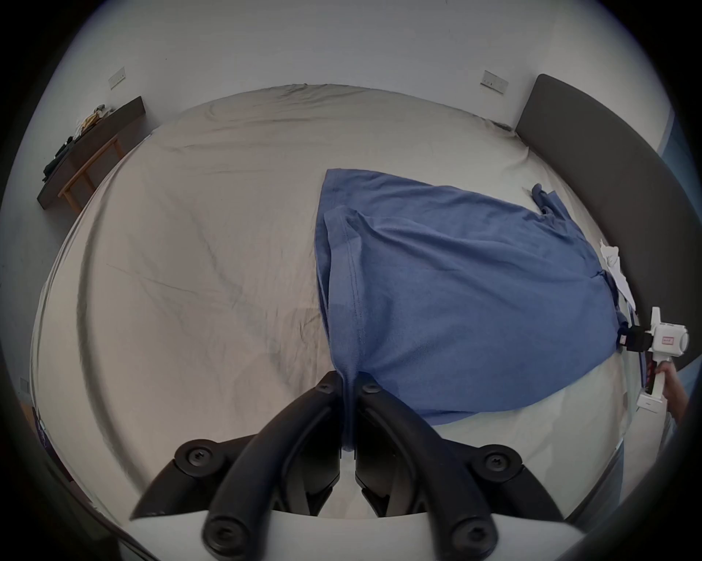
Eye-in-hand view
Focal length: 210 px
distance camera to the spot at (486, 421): 14.1 cm.
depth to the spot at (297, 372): 15.5 cm.
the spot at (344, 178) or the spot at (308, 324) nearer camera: The spot at (308, 324).
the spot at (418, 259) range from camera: 20.7 cm.
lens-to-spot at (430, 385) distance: 15.0 cm.
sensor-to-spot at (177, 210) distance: 23.4 cm.
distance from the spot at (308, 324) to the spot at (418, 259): 12.6 cm.
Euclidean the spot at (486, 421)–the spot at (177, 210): 47.2 cm.
